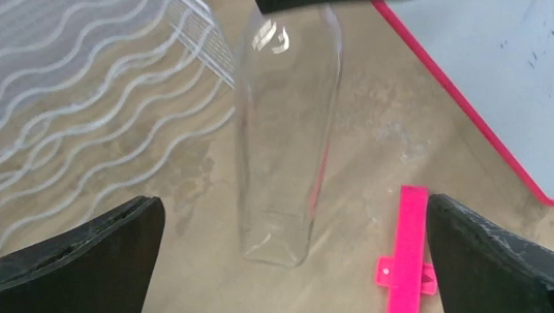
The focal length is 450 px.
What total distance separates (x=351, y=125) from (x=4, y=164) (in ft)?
1.391

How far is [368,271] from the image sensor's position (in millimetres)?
388

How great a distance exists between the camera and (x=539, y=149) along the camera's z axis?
0.336 metres

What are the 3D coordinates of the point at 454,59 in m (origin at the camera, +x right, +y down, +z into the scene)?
(0.126, -0.069, 0.303)

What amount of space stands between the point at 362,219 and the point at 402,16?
20.0 centimetres

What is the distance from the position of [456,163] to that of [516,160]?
9.7cm

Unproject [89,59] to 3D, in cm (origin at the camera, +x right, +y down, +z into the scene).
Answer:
(-24.3, -12.7, 59.3)

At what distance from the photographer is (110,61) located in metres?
0.629

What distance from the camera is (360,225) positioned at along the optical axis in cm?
41.2

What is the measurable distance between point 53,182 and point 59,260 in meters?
0.487

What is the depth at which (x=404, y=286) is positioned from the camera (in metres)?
0.357

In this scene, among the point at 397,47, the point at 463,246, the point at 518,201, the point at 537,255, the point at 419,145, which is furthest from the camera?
the point at 397,47

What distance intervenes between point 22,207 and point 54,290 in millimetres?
495

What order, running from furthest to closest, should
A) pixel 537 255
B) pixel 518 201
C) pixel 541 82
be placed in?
pixel 518 201 > pixel 541 82 > pixel 537 255

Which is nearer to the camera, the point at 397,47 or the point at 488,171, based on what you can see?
the point at 488,171

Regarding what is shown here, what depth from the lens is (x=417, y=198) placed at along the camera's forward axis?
1.274ft

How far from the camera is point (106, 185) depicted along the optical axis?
0.513 m

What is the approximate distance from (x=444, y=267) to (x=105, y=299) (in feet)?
0.297

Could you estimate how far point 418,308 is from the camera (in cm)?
34.6

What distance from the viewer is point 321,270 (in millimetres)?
399

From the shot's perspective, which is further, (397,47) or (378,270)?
(397,47)

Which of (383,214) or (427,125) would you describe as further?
(427,125)

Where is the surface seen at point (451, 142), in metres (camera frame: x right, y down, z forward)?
(0.176, -0.015, 0.435)
